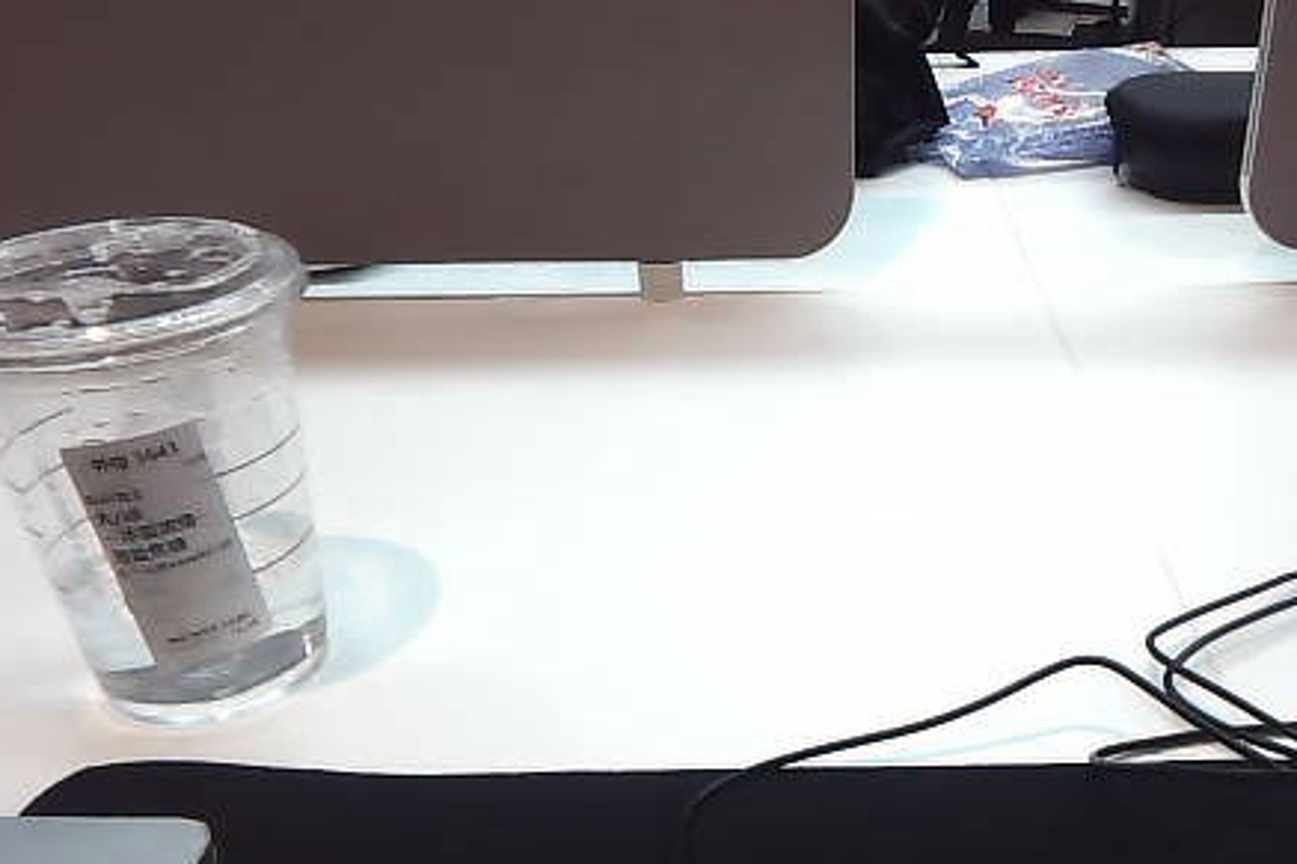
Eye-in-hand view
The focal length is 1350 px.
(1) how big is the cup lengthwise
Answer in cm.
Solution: It's 13.7 centimetres long.
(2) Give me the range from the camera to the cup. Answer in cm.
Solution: 32.9 centimetres, roughly.
